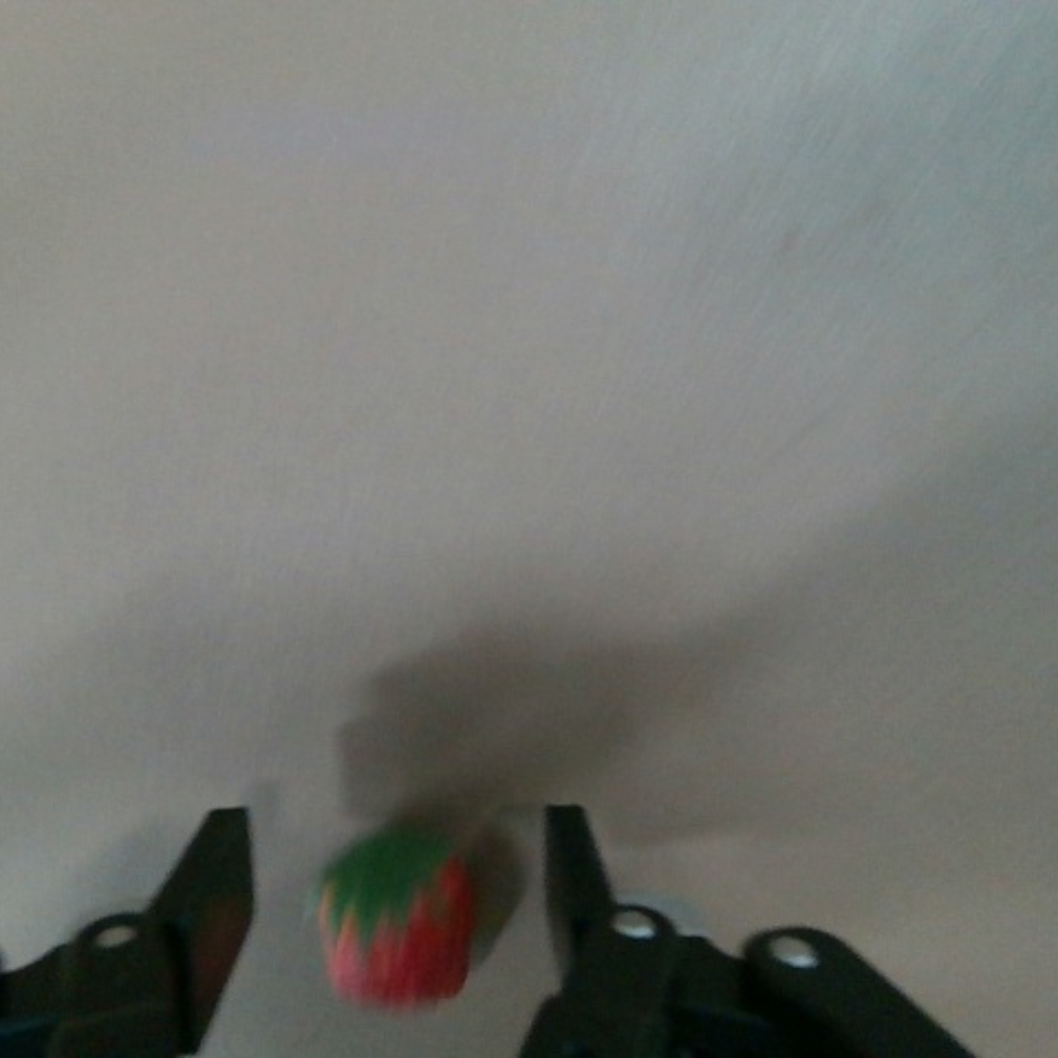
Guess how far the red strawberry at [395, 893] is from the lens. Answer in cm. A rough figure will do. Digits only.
15
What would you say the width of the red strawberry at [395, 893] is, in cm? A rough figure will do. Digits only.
3
